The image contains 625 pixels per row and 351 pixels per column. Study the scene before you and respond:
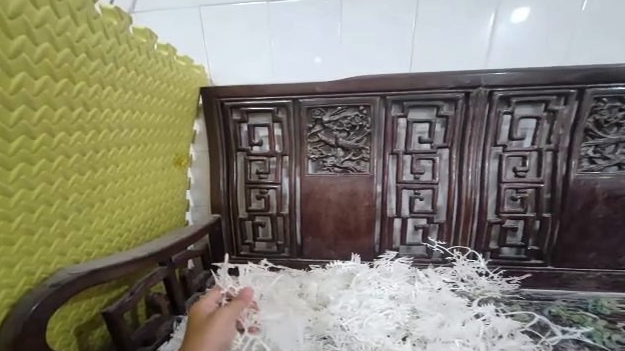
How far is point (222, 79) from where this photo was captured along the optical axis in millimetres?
806

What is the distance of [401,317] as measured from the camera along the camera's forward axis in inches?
19.98

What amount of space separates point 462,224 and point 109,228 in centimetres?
72.7

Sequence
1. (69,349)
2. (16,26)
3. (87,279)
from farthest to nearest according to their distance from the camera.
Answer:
(69,349)
(87,279)
(16,26)

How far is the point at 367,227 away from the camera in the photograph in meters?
0.738

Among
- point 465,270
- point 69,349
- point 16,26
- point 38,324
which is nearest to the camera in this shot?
point 16,26

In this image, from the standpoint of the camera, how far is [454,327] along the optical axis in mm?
458

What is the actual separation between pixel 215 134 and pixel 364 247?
51.6cm

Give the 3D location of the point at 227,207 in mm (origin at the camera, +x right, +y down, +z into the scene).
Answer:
(-216, 110, 797)

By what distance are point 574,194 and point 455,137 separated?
0.312 metres

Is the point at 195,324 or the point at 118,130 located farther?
the point at 118,130

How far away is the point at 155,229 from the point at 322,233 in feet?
1.287

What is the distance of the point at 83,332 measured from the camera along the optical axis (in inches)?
19.14

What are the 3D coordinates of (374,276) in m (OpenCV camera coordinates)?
(0.133, 0.285, 0.633)

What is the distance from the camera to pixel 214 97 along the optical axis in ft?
2.564

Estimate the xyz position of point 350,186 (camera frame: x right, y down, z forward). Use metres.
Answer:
(0.089, 0.039, 0.739)

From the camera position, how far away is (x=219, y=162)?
0.800 m

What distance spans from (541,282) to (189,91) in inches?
39.47

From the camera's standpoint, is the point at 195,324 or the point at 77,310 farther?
the point at 77,310

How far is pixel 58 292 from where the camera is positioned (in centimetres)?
34.4

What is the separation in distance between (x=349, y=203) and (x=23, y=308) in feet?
1.953

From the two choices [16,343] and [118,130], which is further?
[118,130]

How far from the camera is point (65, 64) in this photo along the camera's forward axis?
33.8 centimetres
